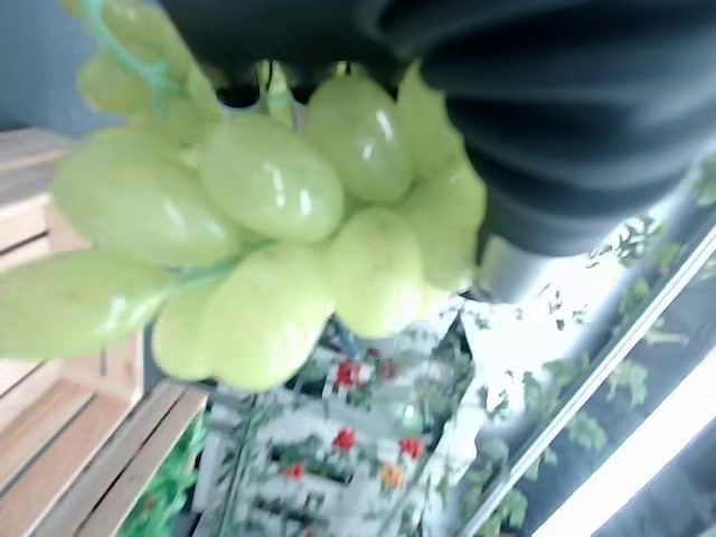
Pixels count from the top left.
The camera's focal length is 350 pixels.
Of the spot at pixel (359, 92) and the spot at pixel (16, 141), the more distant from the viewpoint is the spot at pixel (16, 141).
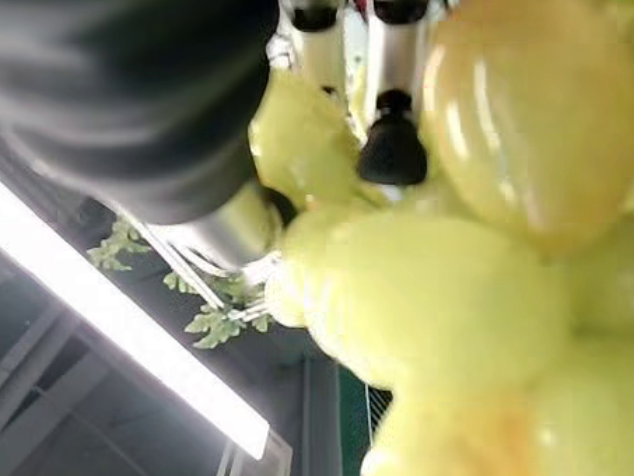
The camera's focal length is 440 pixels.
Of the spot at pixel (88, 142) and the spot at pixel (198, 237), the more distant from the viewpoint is the spot at pixel (198, 237).
